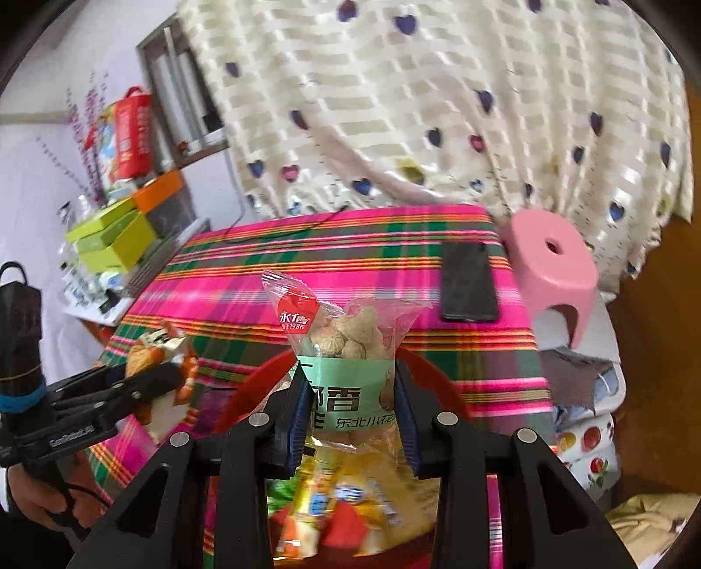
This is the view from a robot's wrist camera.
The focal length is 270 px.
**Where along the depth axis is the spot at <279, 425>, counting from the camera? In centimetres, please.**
7.4 centimetres

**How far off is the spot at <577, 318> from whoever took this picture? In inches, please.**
15.7 inches

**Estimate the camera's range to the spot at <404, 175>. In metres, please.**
0.520 metres

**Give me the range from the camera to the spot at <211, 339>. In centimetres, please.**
36.2 centimetres

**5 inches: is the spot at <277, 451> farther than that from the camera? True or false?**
False

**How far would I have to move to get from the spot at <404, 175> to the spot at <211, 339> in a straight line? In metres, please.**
0.481 metres

